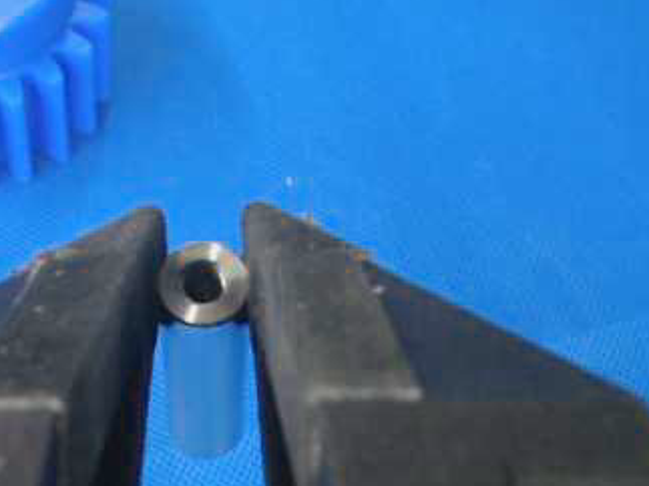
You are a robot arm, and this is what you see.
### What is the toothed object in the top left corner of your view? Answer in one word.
Gear

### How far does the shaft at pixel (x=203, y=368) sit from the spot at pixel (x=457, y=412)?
Around 0.055 metres.

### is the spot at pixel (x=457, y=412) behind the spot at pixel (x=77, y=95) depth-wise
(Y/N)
N

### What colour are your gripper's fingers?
Your gripper's fingers are black.

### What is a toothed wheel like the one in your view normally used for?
It is normally used to pass turning motion from one part of a machine to another.

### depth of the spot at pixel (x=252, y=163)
Somewhere near 0.290 metres.

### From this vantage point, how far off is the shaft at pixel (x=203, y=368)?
0.144 metres from the camera.

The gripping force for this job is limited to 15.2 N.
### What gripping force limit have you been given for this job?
The gripping force limit is 15.2 N.

